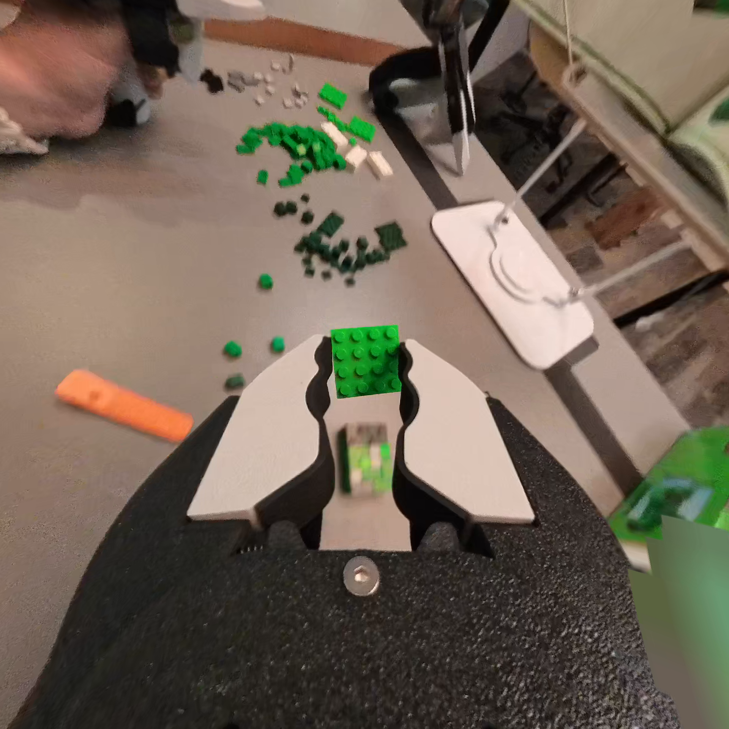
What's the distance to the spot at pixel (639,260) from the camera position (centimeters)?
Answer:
217.0 cm
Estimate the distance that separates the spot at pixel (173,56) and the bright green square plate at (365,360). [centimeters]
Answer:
24.9 cm
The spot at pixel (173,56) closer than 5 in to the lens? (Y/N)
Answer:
N
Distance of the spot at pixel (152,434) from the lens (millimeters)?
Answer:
190 mm
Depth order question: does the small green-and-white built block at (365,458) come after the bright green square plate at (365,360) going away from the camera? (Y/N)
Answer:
Y
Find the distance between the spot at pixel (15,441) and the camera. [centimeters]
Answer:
16.7 cm
